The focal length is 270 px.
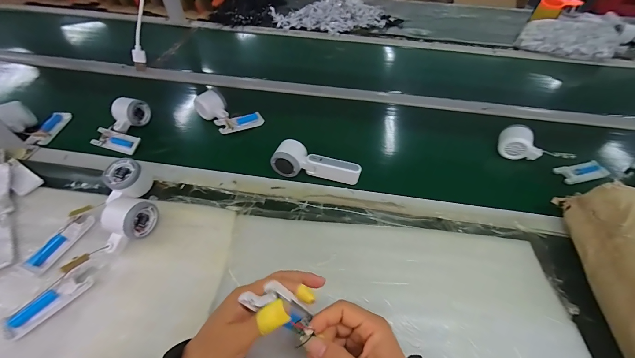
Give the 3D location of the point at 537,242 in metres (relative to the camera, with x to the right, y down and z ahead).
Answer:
(0.370, 0.107, 0.450)

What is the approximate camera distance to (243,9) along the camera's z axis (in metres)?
1.020

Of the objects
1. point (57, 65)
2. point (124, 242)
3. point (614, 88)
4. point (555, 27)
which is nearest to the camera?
point (124, 242)

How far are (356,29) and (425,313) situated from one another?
3.124 feet

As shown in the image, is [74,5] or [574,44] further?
[74,5]

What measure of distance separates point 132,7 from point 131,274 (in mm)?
1242

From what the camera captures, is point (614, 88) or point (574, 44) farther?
point (614, 88)

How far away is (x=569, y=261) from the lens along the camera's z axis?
0.435 m

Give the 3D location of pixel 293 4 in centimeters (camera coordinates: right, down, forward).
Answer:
(-10.2, -74.0, 113.3)

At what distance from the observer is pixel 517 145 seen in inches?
21.58

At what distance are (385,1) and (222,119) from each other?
930mm

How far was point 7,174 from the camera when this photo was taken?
0.485 metres

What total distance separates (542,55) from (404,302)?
991mm

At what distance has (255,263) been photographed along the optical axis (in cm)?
41.5

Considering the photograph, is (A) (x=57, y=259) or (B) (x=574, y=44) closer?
(A) (x=57, y=259)

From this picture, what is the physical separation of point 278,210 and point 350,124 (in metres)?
0.487

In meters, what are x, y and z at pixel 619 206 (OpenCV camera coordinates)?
(0.435, 0.040, 0.385)

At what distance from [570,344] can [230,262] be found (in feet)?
1.542

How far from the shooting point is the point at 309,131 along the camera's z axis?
84.7 cm

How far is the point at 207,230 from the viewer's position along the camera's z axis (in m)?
0.437

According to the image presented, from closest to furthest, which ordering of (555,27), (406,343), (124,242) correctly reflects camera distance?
(406,343), (124,242), (555,27)

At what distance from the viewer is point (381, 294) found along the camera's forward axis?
1.257ft

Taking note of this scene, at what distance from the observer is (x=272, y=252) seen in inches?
16.88
